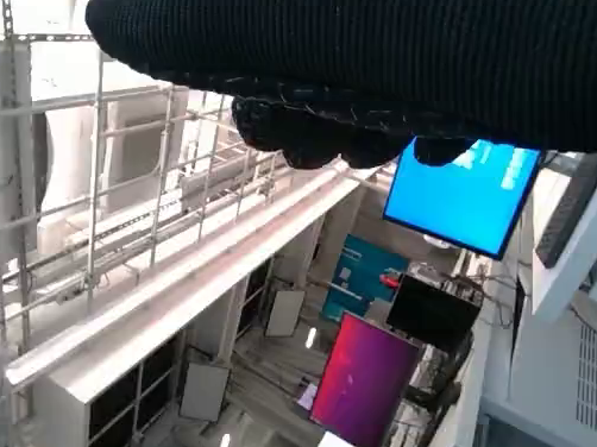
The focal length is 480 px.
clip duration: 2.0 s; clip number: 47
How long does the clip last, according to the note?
The clip lasts 2.0 s.
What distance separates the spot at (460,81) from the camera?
I'd say 2.3 inches.
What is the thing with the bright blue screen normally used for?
It is a monitor, normally used for displaying images or information from a computer.
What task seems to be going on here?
Unclear, no task is evident
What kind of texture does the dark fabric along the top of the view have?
It has a ribbed, knitted texture with fine parallel lines.
